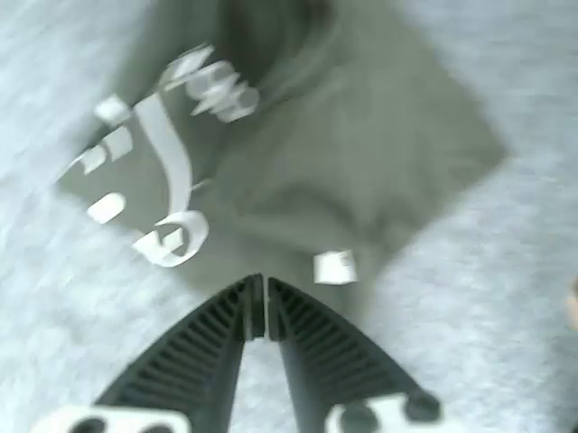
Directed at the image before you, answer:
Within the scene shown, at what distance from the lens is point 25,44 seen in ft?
0.679

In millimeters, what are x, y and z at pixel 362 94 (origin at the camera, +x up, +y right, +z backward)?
(61, 37, -202)

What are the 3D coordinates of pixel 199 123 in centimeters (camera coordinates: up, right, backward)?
(4.8, -4.5, -20.8)

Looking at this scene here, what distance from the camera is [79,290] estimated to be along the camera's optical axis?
0.238m

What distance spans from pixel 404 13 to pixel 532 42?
0.062 m

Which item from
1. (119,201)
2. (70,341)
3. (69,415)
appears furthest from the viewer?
(70,341)

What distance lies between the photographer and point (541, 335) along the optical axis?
0.744 ft

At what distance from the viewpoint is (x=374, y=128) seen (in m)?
0.206

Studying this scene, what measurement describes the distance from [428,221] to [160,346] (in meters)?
0.161

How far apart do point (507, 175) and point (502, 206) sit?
0.016 m

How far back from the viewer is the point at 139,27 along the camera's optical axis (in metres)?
0.202

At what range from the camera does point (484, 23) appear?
0.191 metres

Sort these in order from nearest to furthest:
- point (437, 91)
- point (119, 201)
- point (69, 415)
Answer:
1. point (69, 415)
2. point (437, 91)
3. point (119, 201)

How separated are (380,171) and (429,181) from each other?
0.084ft

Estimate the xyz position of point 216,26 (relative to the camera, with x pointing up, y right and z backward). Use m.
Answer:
(0.093, -0.034, -0.198)

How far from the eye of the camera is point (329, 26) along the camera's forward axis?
0.642ft

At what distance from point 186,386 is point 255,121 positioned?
0.490 ft

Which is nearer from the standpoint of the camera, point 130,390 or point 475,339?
point 130,390

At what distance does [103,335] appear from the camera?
0.244 meters

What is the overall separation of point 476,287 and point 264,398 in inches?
5.48

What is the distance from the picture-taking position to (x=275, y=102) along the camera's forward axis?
0.205 m

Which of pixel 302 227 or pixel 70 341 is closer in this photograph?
pixel 302 227

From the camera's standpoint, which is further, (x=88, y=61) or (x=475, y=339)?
(x=475, y=339)
